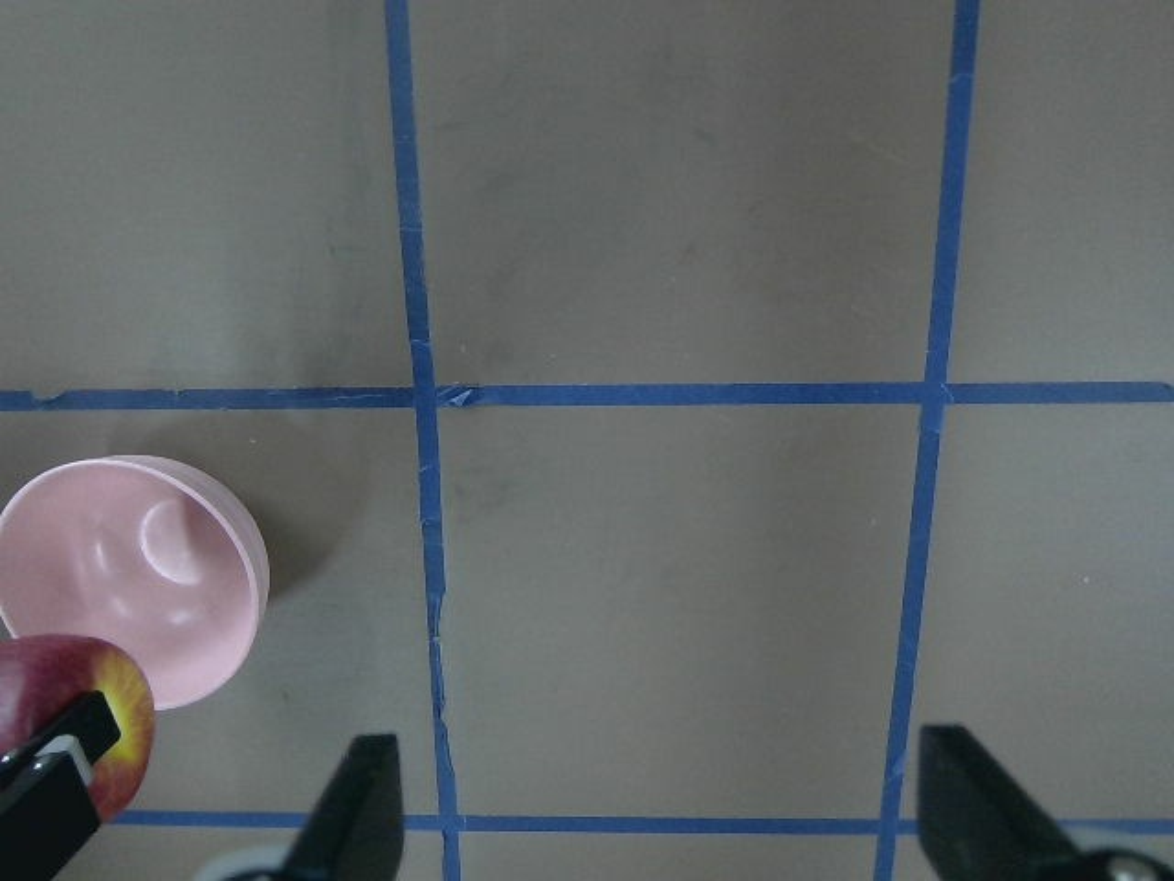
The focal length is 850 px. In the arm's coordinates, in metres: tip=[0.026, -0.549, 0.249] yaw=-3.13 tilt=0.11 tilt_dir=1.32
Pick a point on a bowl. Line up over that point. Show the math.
Bowl: pixel (136, 551)
Spot straight below the gripper: (634, 457)
Offset right in the image ≈ -0.249 m
Offset up in the image ≈ -0.046 m
Image right, in the arm's axes = (cos(yaw), sin(yaw)) = (cos(-3.13), sin(-3.13)) = (-1.000, -0.012)
Image up, in the arm's axes = (-sin(yaw), cos(yaw)) = (0.012, -1.000)
Move = offset right × image right + offset up × image up = -0.249 × (-1.000, -0.012) + (-0.046) × (0.012, -1.000) = (0.248, 0.049) m
Goal = tip + move = (0.026, -0.549) + (0.248, 0.049) = (0.274, -0.500) m
Length of the move = √(0.248² + 0.049²) = 0.253 m
Lined up before the move (within 0.02 m)? 0.253 ≥ 0.02, so no
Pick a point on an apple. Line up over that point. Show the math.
Apple: pixel (46, 670)
Spot straight below the gripper: (634, 457)
Offset right in the image ≈ -0.209 m
Offset up in the image ≈ -0.046 m
Image right, in the arm's axes = (cos(yaw), sin(yaw)) = (cos(-3.13), sin(-3.13)) = (-1.000, -0.012)
Image up, in the arm's axes = (-sin(yaw), cos(yaw)) = (0.012, -1.000)
Move = offset right × image right + offset up × image up = -0.209 × (-1.000, -0.012) + (-0.046) × (0.012, -1.000) = (0.208, 0.049) m
Goal = tip + move = (0.026, -0.549) + (0.208, 0.049) = (0.234, -0.500) m
Length of the move = √(0.208² + 0.049²) = 0.214 m
Lined up before the move (within 0.02 m)? 0.214 ≥ 0.02, so no
